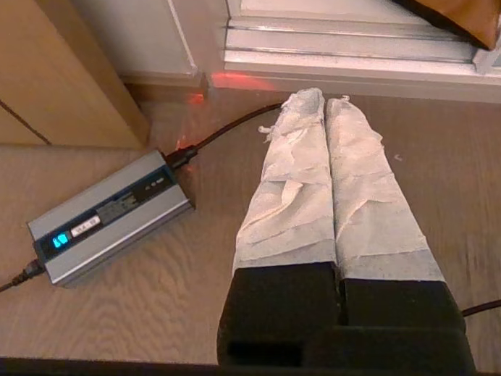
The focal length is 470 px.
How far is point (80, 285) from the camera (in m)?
0.679
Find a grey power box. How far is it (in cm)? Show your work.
Location: (137, 199)
Edge pixels: (39, 258), (175, 179)
Apparent size = √((175 - 39)² + (258 - 179)²) = 157 px
Real size ≈ 21.0 cm
Distance from the camera = focal length · real size / apparent size = 470 · 21.0 / 157 = 62.9 cm
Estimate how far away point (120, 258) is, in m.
0.691
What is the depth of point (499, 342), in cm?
63.1
